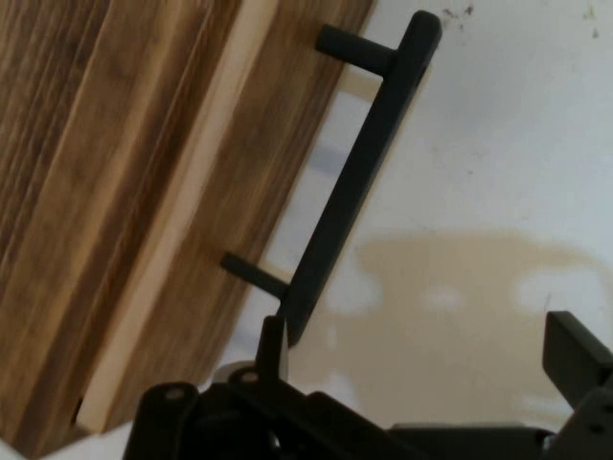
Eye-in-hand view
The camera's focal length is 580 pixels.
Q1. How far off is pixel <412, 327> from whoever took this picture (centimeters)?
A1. Depth: 34 cm.

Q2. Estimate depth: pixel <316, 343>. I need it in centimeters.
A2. 36 cm.

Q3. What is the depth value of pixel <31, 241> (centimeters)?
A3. About 26 cm.

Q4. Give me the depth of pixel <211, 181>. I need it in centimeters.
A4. Close to 26 cm.

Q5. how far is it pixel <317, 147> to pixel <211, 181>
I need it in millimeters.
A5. roughly 122 mm

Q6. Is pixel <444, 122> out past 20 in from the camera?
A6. no

